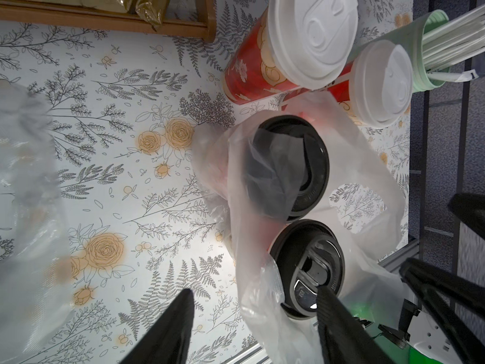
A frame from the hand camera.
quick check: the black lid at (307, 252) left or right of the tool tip right
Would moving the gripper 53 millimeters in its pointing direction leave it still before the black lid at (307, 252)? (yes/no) yes
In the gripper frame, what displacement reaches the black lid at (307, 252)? right 47 millimeters; down 43 millimeters; forward 70 millimeters
